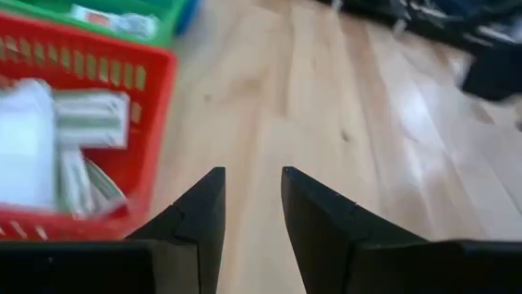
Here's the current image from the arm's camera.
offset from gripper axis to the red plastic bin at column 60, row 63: left: 0.11 metres and up: 0.03 metres
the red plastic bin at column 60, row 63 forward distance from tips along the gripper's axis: 0.07 metres
